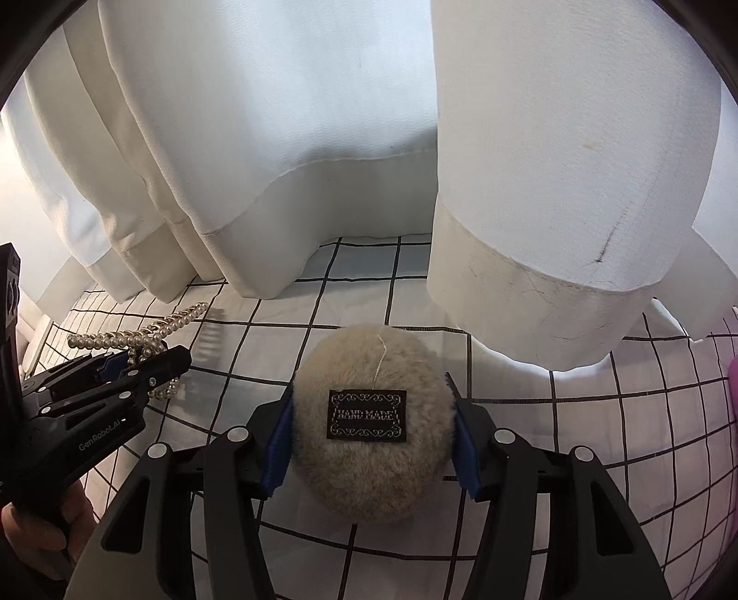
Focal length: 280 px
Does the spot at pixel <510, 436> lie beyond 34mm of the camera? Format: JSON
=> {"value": true}
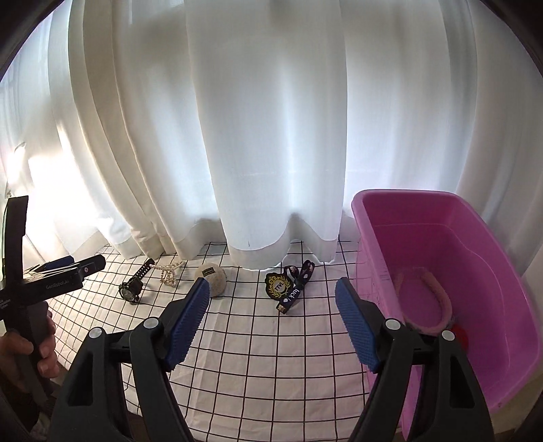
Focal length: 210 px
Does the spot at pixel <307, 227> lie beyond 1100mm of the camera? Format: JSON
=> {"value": false}
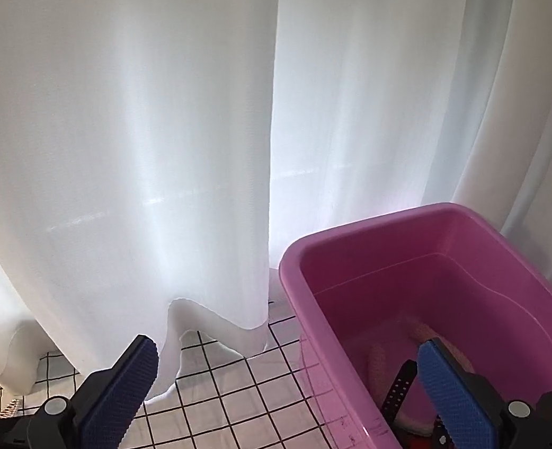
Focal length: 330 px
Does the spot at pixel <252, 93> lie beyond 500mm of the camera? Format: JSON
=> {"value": false}
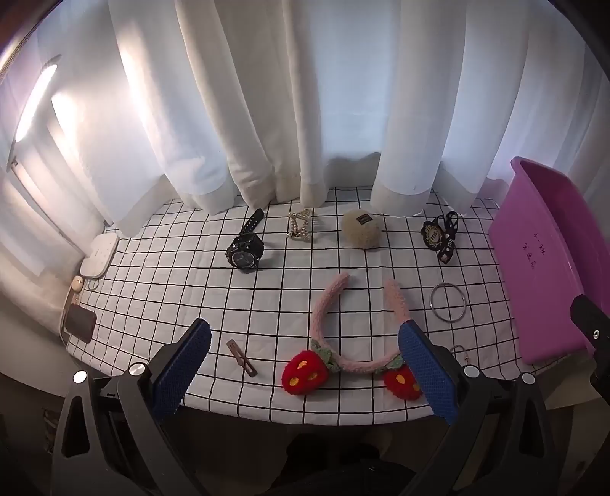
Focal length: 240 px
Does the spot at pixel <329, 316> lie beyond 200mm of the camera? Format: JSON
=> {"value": true}
